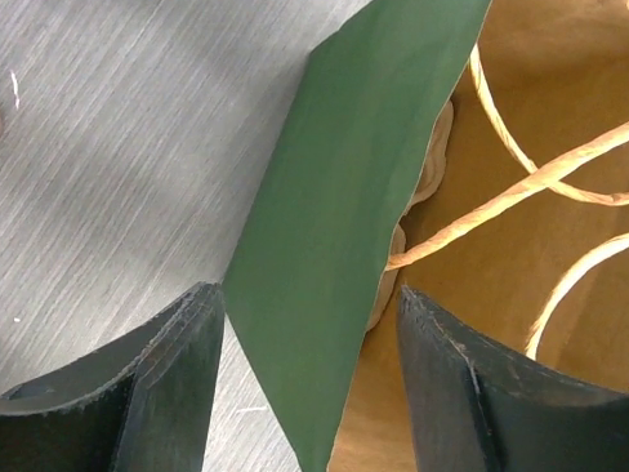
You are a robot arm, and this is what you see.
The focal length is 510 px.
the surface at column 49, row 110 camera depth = 349 mm
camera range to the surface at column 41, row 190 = 353 mm
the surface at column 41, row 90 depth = 347 mm
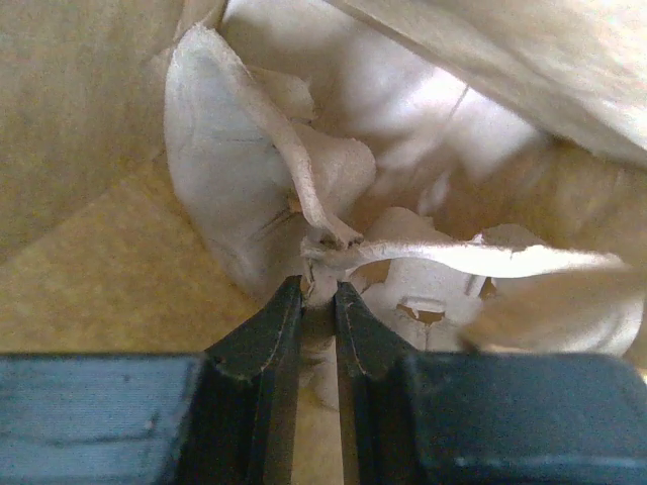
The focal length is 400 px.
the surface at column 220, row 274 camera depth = 188 mm
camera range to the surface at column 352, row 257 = 128 mm
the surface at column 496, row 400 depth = 32 mm
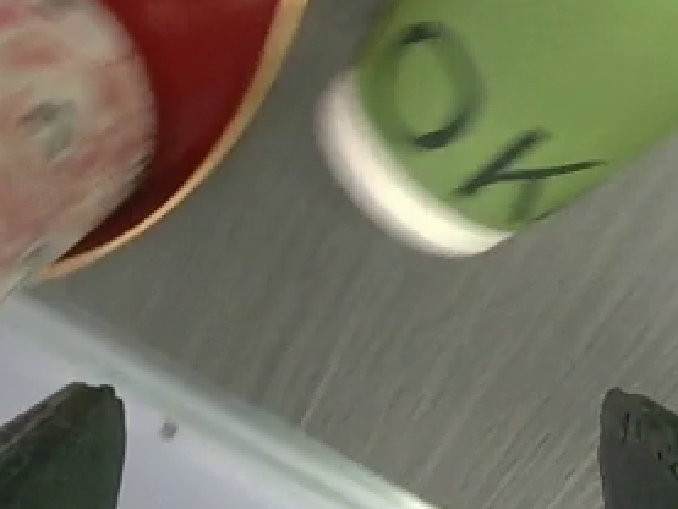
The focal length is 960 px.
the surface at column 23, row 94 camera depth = 245 mm
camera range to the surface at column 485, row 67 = 201 mm
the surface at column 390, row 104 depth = 220 mm
